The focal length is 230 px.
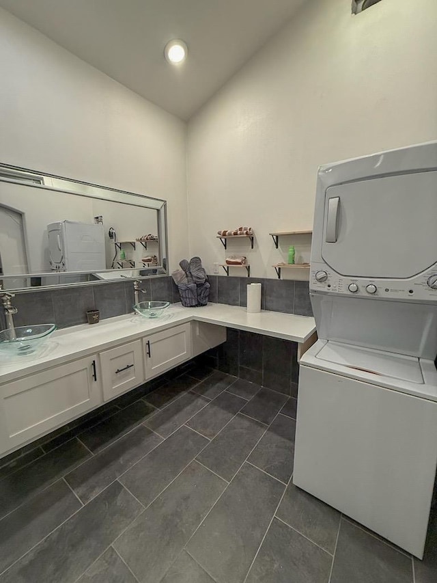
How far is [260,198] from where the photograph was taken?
206 centimetres

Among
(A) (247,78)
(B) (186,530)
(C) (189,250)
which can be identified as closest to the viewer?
(B) (186,530)

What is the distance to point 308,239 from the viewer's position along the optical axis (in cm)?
184

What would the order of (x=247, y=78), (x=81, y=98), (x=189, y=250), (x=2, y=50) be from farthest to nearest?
(x=189, y=250) → (x=247, y=78) → (x=81, y=98) → (x=2, y=50)

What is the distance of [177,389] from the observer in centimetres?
223

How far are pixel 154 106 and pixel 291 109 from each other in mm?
1240

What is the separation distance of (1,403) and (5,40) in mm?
1988

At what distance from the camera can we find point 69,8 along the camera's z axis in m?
1.37

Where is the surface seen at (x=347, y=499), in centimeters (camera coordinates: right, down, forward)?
(62, 101, 112)

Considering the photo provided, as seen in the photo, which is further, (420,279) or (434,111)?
(434,111)

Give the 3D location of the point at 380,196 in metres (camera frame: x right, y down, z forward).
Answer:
(0.73, -0.43, 1.05)

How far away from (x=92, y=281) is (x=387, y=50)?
250 cm

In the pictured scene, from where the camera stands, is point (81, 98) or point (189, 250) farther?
point (189, 250)

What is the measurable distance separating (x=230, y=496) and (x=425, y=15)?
2899mm

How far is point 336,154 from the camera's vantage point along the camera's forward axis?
5.47 ft

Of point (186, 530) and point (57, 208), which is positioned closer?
point (186, 530)

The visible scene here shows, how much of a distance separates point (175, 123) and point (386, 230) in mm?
2282

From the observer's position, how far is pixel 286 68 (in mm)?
1802

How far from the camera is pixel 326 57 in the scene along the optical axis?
1.64m

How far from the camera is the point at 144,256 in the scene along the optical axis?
2.19 m

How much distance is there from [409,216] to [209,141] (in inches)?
78.4

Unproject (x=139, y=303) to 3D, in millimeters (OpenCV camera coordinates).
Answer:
(-710, 111, 2090)

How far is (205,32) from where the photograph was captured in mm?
1649
